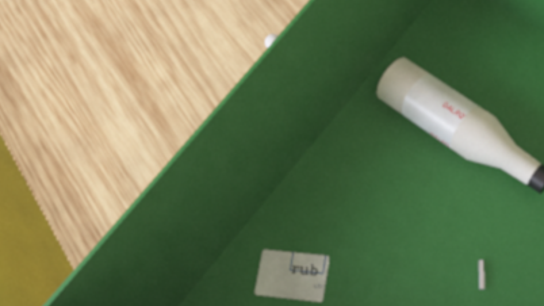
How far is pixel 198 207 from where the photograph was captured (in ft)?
2.812

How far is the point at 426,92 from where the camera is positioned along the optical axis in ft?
2.849

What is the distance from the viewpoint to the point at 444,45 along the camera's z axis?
3.101 feet

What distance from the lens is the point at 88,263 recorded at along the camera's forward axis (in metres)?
0.772

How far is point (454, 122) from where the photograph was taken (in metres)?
0.846

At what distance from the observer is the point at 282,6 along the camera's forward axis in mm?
1055

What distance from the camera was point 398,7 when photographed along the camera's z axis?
0.918m

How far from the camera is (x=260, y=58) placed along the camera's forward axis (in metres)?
0.776

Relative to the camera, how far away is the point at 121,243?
791 millimetres
